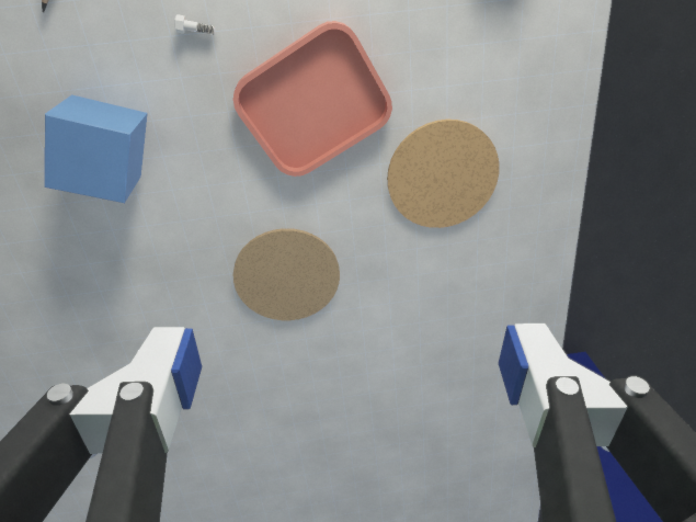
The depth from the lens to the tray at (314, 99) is 15 inches.
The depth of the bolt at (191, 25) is 14 inches.
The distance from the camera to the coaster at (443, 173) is 17 inches.
